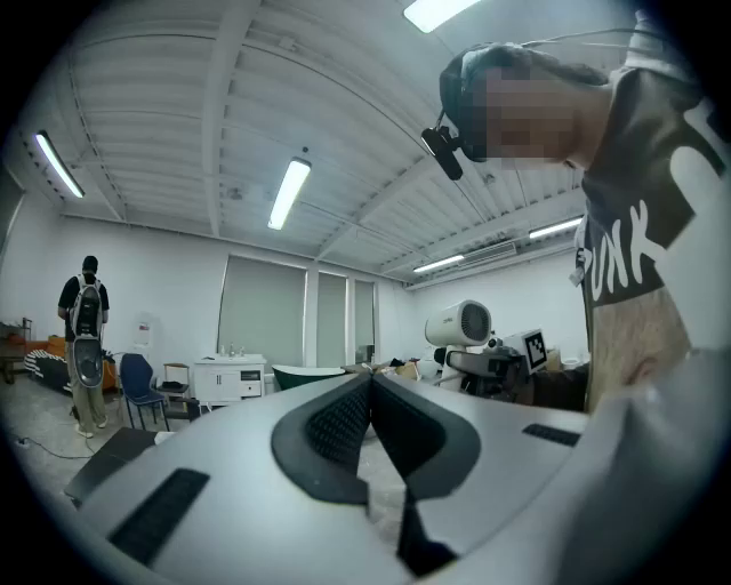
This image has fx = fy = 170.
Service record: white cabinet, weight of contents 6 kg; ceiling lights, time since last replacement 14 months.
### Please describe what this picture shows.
A wide-angle view from a gripper with dark jaws shows a white-walled room with strip lights on the ceiling, a person in a printed top leaning in at the right, another person standing at the left with their back turned, and various furniture and equipment in the background.

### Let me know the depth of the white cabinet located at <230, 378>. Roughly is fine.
1.9 m.

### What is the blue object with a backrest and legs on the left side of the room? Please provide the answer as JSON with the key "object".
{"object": "chair"}

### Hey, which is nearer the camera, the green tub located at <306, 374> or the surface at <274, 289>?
The green tub located at <306, 374>.

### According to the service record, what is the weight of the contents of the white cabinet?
6 kg

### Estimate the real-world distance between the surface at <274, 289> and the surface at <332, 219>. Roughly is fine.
1.8 m.

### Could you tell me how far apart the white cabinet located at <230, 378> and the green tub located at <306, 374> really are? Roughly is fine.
1.1 m.

